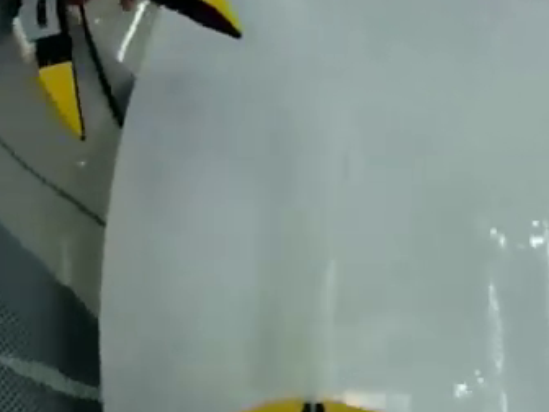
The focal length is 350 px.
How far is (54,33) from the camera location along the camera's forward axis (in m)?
0.158

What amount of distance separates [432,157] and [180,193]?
0.634 feet

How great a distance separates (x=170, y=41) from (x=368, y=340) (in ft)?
1.217

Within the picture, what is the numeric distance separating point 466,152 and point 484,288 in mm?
121

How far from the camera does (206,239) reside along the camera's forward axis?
0.719 ft

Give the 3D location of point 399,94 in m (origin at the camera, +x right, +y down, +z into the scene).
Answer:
(0.114, -0.107, 0.297)

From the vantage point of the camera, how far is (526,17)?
465 millimetres

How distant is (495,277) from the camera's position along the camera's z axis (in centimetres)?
19.5

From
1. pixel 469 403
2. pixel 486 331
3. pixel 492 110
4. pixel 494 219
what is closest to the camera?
pixel 469 403

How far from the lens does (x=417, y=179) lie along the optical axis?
24.1 cm

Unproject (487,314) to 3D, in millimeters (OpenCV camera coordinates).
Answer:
(134, 68, 181)

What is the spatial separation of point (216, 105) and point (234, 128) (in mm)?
35

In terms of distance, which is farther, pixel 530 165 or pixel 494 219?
pixel 530 165

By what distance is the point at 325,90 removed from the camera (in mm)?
298

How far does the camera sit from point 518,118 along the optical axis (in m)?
0.285

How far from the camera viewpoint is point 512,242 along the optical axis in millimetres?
208

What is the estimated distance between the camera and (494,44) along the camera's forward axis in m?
0.372

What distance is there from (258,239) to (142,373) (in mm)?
110

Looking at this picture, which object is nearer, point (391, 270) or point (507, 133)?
point (391, 270)

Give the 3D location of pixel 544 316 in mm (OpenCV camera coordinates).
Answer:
(185, 74, 176)

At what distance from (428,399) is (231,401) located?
4.35 inches

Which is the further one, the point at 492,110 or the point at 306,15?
the point at 306,15

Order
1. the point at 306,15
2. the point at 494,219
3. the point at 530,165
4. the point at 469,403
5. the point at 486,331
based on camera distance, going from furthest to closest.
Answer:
the point at 306,15
the point at 530,165
the point at 494,219
the point at 486,331
the point at 469,403
